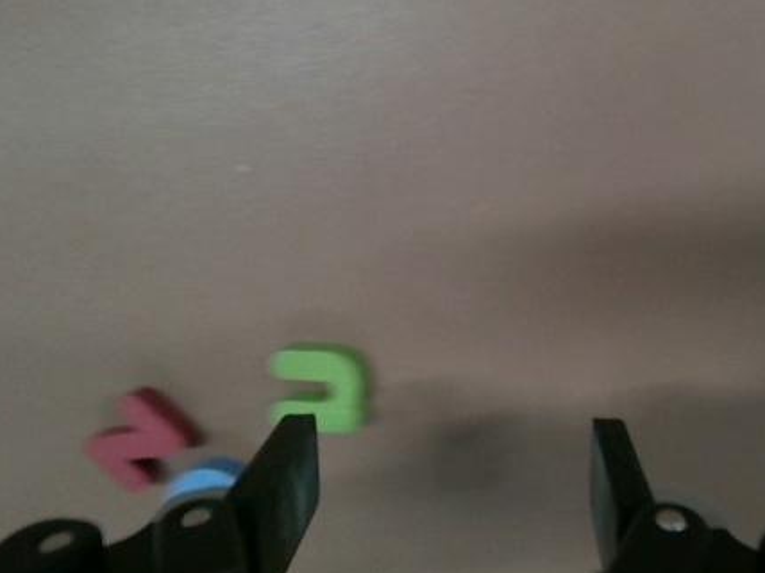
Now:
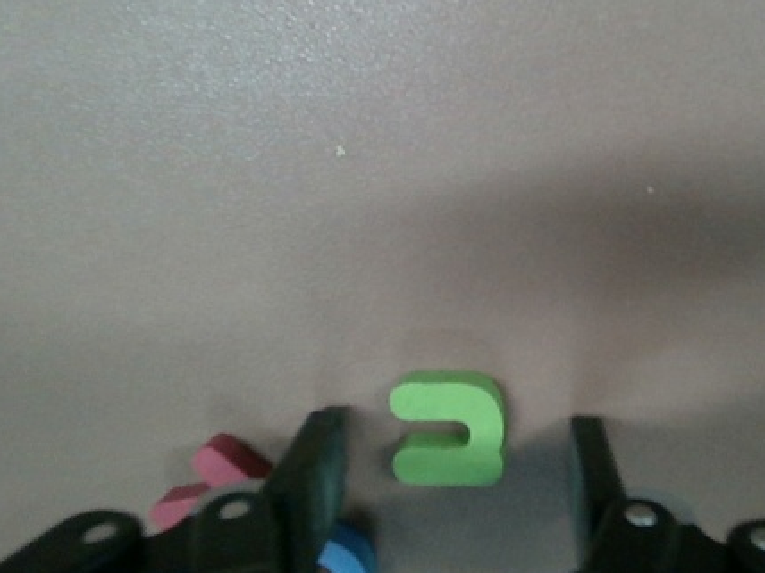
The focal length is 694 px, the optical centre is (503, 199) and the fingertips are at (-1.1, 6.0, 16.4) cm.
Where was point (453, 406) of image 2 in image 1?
[321, 369]
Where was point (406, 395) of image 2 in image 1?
[282, 360]
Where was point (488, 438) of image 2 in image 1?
[351, 395]
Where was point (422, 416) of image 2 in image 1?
[295, 376]
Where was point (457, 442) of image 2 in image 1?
[324, 398]
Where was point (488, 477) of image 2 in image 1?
[350, 426]
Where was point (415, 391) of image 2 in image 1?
[290, 357]
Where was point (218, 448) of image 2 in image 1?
[138, 396]
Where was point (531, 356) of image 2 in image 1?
[393, 333]
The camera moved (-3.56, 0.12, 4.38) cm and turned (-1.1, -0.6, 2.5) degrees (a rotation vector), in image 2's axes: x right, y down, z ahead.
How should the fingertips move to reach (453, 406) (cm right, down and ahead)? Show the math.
Match in image 1: (321, 369)
Lens distortion: small
Corrected for the turn = (321, 369) rotated by (1.1, 0.6, -2.5) degrees = (337, 362)
Shift in x = 337 - 453 = -116 px
Pixels from centre = 337 - 503 = -166 px
Depth = (focal length × move right - pixels from centre × move ahead) / shift = (694 × (-3.56) - (-166) × 4.38) / (-116) = (-2470.64 - (-727.08)) / (-116) = -1743.56 / (-116) = 15.0 cm
Right of the camera = (x - centre x) × depth / focal length = (453 - 503) × 15.0 / 694 = -1.1 cm
Down from the camera = (y - centre y) × depth / focal length = (406 - 199) × 15.0 / 694 = 4.5 cm
Offset = (right, down, depth) - fingertips = (-1.1, 4.5, 15.0) - (-1.1, 6.0, 16.4) = (0.0, -1.5, -1.4) cm
Between the fingers? maybe
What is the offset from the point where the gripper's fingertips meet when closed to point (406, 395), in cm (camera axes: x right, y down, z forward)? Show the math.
Match in image 1: (282, 360)
Lens distortion: small
Corrected for the turn = (282, 360) rotated by (1.1, 0.6, -2.5) degrees = (298, 355)
Shift in x = 298 - 406 = -108 px
Pixels from centre = 298 - 503 = -205 px
Depth = (focal length × move right - pixels from centre × move ahead) / shift = (694 × (-3.56) - (-205) × 4.38) / (-108) = (-2470.64 - (-897.9)) / (-108) = -1572.74 / (-108) = 14.6 cm
Right of the camera = (x - centre x) × depth / focal length = (406 - 503) × 14.6 / 694 = -2.0 cm
Down from the camera = (y - centre y) × depth / focal length = (395 - 199) × 14.6 / 694 = 4.1 cm
Offset = (right, down, depth) - fingertips = (-2.0, 4.1, 14.6) - (-1.1, 6.0, 16.4) = (-0.9, -1.9, -1.8) cm
Between the fingers? no
